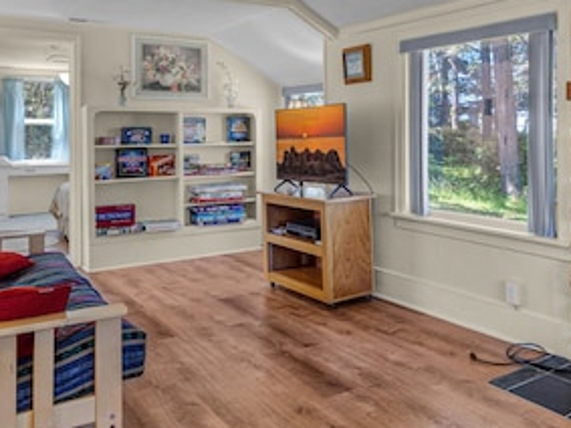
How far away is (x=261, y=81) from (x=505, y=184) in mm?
3550

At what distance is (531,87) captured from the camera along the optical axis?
3.06 m

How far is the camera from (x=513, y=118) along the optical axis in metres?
3.31

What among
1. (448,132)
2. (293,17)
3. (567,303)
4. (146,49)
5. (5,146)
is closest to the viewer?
(567,303)

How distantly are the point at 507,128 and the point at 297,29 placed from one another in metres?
2.28

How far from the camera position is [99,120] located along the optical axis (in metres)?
5.65

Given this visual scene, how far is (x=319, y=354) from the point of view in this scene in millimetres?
3338

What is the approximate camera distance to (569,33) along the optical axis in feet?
9.15

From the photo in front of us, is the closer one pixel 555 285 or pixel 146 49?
pixel 555 285

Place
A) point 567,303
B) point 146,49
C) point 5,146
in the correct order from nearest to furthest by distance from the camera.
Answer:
point 567,303 → point 146,49 → point 5,146

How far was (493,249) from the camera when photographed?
3.42m

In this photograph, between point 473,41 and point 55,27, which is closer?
point 473,41

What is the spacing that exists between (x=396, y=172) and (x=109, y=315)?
2444 millimetres

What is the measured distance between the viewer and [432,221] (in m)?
3.84

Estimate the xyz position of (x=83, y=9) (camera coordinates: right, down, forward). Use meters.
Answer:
(-1.60, -1.66, 4.79)

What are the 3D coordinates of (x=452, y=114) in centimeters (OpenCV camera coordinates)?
(111, -66, 376)

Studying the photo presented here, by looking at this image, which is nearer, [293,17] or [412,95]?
[412,95]

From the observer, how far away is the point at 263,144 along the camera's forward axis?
6459 mm

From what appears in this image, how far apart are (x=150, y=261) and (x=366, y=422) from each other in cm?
359

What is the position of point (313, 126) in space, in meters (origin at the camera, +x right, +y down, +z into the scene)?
(0.22, -0.66, 4.37)

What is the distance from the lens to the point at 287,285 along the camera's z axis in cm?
452

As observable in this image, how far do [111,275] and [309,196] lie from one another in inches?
79.2

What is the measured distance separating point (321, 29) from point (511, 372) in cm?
282
